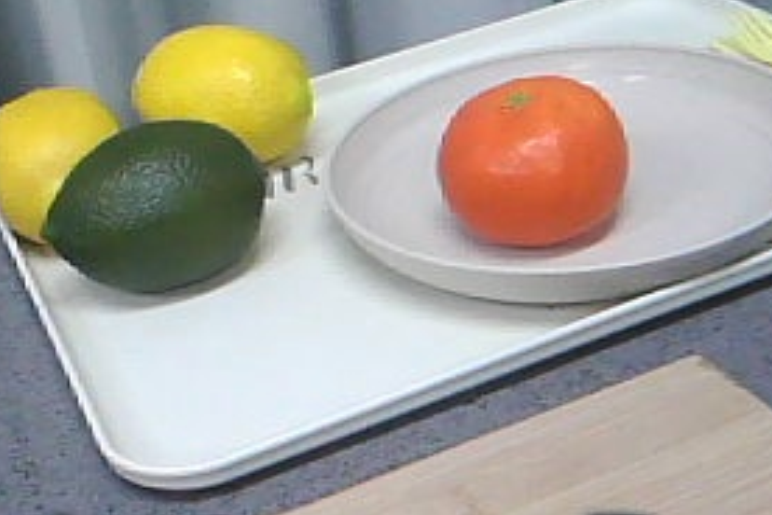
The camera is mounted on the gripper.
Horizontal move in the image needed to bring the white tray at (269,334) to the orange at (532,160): right.
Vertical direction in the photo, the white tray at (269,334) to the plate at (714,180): up.
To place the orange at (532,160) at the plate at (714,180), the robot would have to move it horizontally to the right in the image.
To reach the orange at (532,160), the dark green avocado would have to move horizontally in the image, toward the right.
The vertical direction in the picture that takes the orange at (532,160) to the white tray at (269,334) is down.
